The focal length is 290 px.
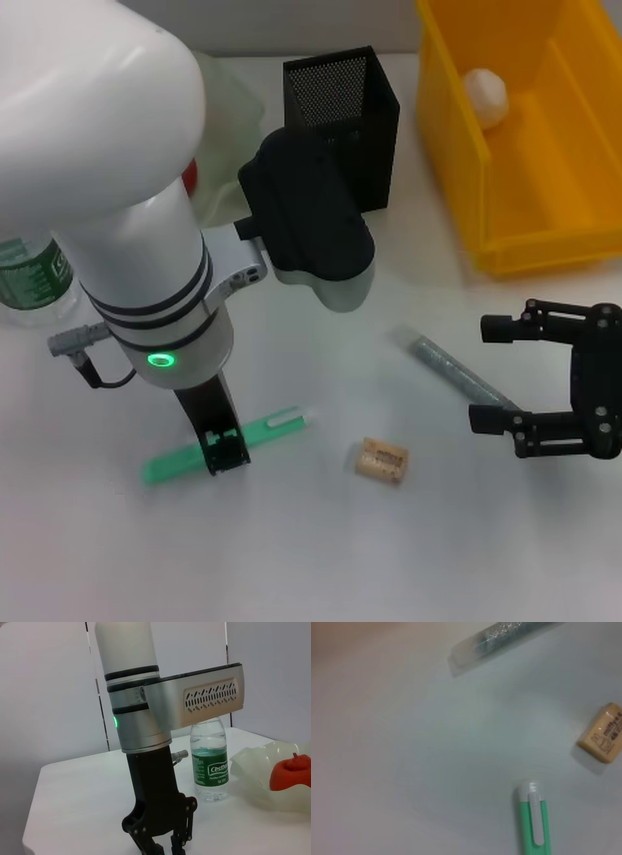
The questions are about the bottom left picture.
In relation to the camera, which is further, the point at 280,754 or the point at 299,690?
the point at 299,690

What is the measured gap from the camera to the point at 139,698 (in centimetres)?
29.2

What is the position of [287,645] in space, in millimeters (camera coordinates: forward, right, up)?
(682, 295, 214)

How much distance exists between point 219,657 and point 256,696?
0.187m

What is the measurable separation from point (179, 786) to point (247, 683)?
1.425ft

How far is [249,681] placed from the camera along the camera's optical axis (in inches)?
33.41

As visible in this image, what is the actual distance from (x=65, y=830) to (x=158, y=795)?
0.792 ft

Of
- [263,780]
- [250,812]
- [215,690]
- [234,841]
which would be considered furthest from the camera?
[263,780]

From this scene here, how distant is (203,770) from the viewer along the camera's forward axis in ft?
1.614

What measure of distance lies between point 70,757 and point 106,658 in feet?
2.144

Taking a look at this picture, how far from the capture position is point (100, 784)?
64.6 cm

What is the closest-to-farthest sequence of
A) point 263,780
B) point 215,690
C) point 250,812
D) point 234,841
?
point 215,690
point 234,841
point 250,812
point 263,780

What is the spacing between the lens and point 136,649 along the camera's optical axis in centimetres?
28.8

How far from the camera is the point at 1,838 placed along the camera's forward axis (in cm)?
89.3

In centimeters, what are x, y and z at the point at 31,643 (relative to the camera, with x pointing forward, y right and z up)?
(79.7, -34.0, 25.8)

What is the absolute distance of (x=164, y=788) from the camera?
314 millimetres

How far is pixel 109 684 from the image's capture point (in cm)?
30.0

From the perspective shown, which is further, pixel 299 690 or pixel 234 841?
pixel 299 690

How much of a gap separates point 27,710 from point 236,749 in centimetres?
58.2

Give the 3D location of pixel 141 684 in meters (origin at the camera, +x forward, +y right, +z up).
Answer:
(0.292, -0.017, 0.054)

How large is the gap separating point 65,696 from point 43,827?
45.5cm

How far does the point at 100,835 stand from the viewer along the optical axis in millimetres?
452

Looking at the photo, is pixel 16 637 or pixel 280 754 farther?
pixel 16 637
